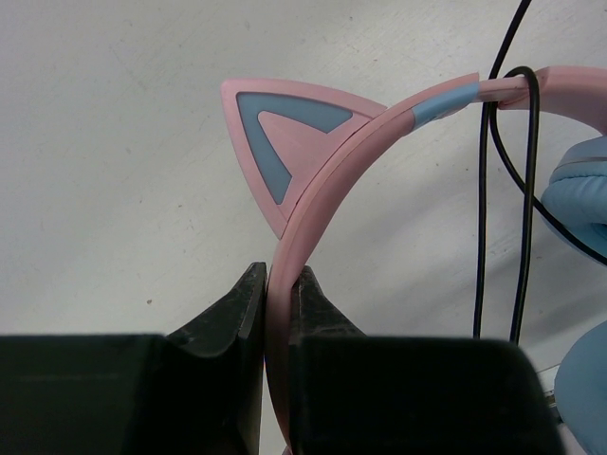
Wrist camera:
In this image, is the pink headband near (379, 123) over 9 inches away from the camera? Return a boolean. False
Out of pixel (142, 210) and the ear cup near (579, 190), which one is the farther away? Pixel (142, 210).
Camera-to-pixel (61, 120) range? About 15.7 inches.
How much greater is the camera distance to pixel (561, 169) than to pixel (257, 285)? About 1.0 inches.
Straight-line distance, pixel (257, 285) to the ear cup near (579, 190)? About 4.7 inches.
Work out whether pixel (533, 104) or pixel (345, 51) is the more distant one. Pixel (345, 51).
